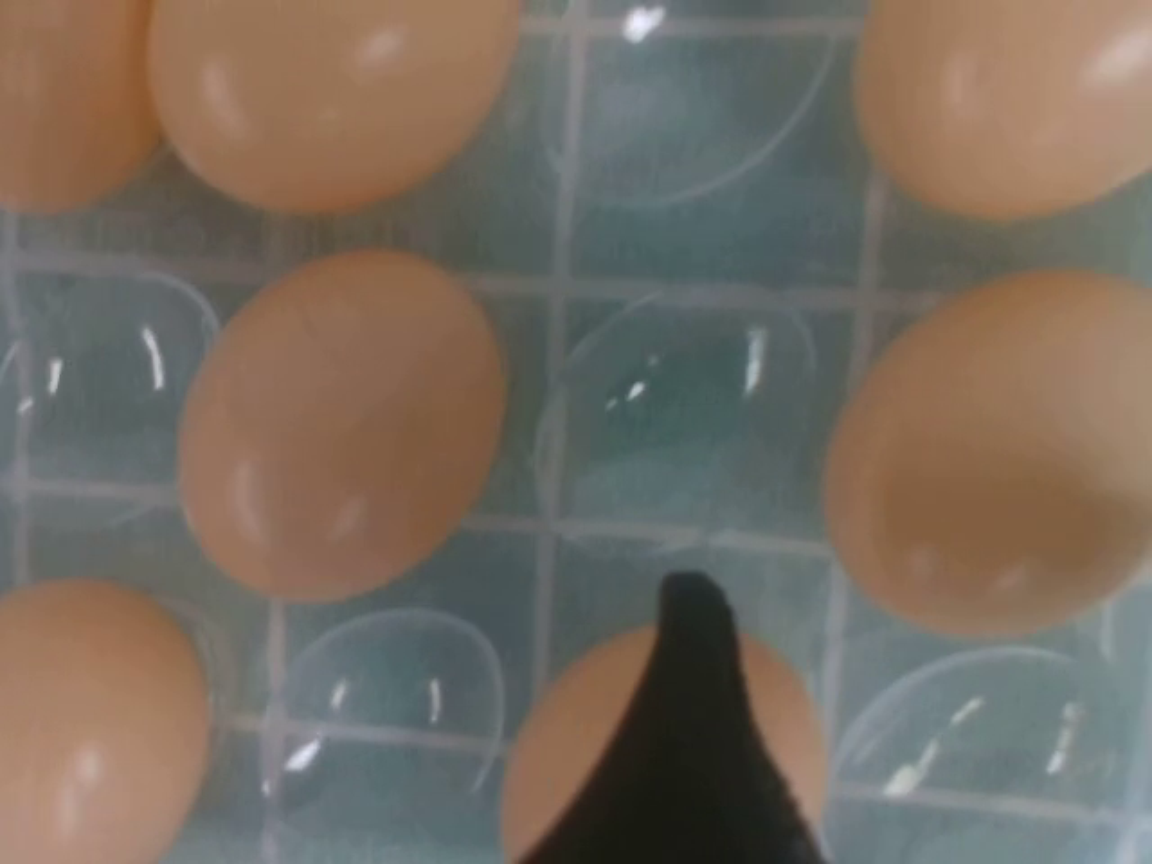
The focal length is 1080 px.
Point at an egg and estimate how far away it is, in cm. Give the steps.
Location: (990, 472)
Endpoints: (988, 285), (988, 636)
Apparent span = 636 − 285 = 351 px
Actual span ≈ 4.8 cm
Distance from the camera = focal length × actual span / apparent span = 1080 × 4.8 / 351 = 14.8 cm
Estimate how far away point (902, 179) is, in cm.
15.5
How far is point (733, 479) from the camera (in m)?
0.179
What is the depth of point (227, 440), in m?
0.160
